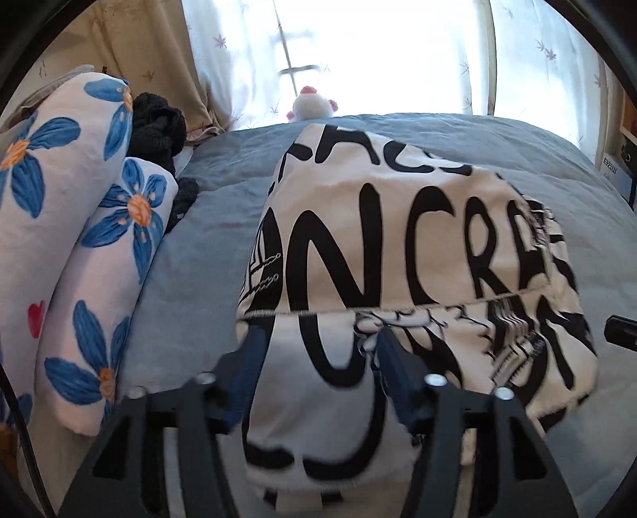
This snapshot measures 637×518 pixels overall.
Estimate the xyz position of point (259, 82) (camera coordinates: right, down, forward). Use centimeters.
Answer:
(-19.2, -62.3, 62.7)

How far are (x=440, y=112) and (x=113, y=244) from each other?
94.7 centimetres

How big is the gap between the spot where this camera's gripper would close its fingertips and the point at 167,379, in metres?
0.251

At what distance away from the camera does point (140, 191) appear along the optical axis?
0.354 metres

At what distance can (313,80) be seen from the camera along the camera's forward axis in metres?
0.639

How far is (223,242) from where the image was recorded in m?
0.378

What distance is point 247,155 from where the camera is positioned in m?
0.577

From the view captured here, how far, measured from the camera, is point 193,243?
395 millimetres

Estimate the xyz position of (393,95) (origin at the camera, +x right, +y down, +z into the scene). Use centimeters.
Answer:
(25.2, -57.0, 62.8)

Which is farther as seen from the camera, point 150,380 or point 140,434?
point 150,380

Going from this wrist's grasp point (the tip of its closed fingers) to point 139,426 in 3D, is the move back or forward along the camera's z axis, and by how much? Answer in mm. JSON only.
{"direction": "back", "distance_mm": 86}

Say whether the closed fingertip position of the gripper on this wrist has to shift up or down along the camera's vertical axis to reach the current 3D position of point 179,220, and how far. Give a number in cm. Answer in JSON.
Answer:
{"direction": "up", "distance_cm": 13.7}

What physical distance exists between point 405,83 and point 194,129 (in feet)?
2.344

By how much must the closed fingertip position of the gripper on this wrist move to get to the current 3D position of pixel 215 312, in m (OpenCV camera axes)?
(-0.133, 0.022, 0.170)

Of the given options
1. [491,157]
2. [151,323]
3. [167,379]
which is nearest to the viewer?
[167,379]

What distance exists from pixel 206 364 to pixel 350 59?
87.0 cm

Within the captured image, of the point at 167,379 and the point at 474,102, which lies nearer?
the point at 167,379

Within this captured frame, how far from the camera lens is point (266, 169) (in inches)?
19.80

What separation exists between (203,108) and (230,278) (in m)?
0.661

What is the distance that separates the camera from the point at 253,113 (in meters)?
0.710

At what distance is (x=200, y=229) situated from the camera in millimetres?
417

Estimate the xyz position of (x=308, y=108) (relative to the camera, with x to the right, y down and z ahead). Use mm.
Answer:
(-27, -517, 670)

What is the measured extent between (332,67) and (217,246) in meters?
0.685

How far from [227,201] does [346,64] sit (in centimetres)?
59.9

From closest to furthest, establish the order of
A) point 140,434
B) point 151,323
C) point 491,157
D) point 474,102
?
point 140,434, point 151,323, point 491,157, point 474,102

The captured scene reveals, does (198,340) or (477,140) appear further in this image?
(477,140)

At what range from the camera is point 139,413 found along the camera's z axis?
49 mm
